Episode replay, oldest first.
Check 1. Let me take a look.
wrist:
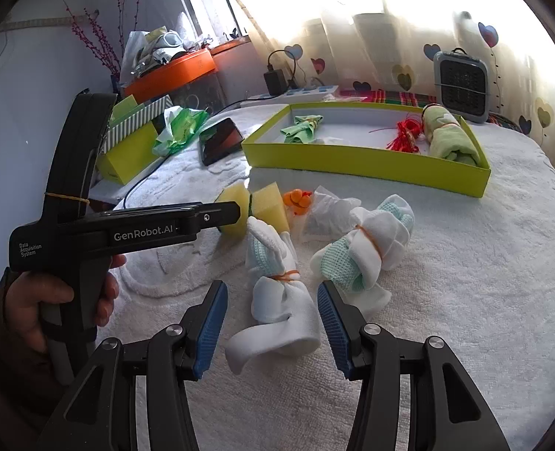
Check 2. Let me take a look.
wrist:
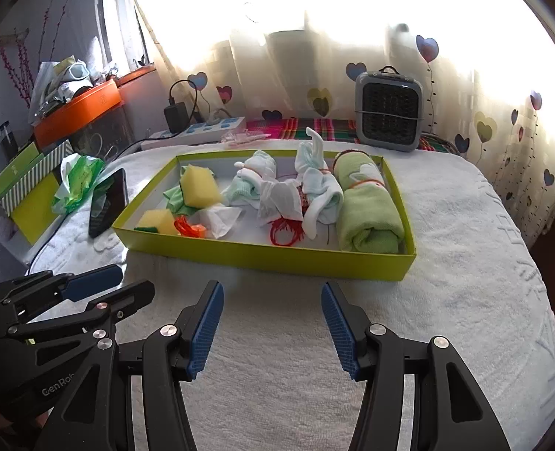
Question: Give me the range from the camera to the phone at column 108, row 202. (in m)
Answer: 0.271

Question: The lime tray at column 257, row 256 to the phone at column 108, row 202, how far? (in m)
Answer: 0.268

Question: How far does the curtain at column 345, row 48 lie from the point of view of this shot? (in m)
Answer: 0.330

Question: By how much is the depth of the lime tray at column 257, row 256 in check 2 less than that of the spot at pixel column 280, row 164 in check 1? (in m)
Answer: 0.092

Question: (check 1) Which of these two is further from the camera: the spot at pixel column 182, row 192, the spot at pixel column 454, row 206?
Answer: spot at pixel column 182, row 192

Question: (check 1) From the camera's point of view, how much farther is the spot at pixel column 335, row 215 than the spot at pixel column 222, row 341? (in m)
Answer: 0.027

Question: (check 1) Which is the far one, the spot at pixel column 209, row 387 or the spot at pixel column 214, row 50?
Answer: spot at pixel column 214, row 50

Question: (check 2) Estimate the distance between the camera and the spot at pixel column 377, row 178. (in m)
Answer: 0.186

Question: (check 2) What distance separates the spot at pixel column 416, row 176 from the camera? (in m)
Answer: 0.258

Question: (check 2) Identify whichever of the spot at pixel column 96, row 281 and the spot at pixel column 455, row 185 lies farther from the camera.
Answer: spot at pixel column 455, row 185

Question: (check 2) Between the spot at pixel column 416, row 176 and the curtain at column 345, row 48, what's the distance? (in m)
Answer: 0.293

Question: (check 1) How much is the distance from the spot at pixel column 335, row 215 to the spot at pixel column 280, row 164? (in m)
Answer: 0.119

